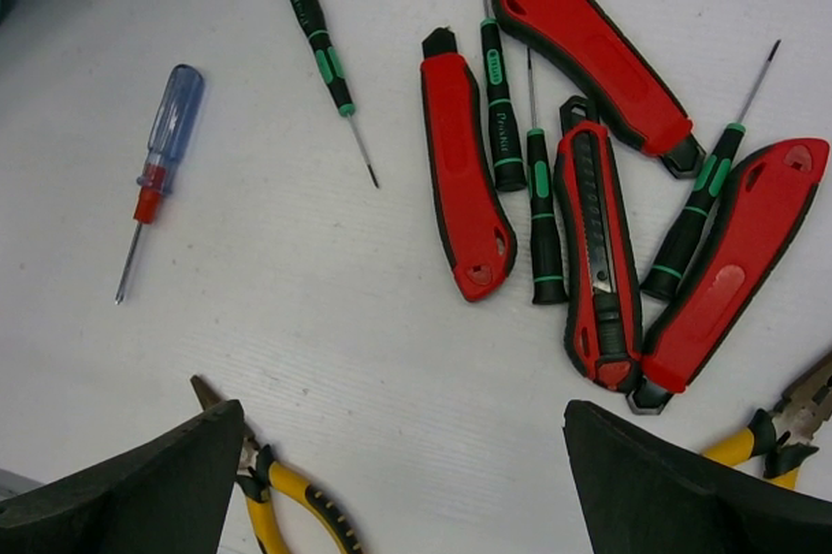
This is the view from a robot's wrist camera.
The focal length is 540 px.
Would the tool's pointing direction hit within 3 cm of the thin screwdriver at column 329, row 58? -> no
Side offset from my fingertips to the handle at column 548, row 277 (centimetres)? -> right: 7.8 cm
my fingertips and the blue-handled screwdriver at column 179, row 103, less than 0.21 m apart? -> no
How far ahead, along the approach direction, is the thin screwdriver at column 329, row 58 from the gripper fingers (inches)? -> about 9.9 in
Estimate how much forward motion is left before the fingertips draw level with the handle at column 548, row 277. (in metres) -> about 0.132 m
